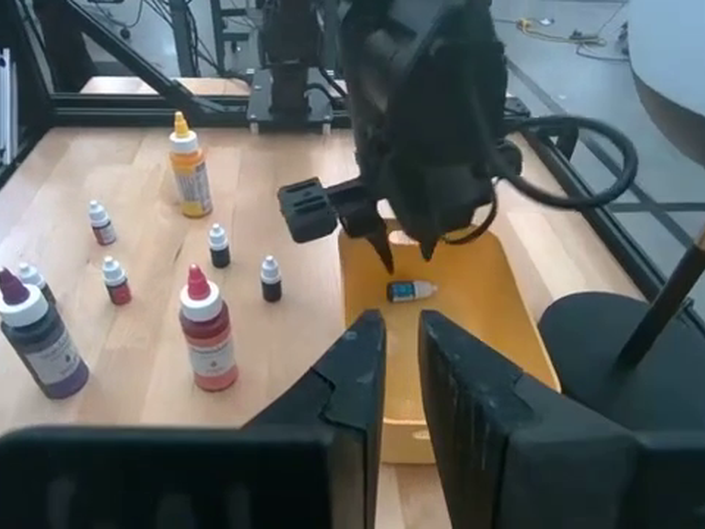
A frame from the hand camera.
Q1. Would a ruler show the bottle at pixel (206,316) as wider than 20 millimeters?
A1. Yep

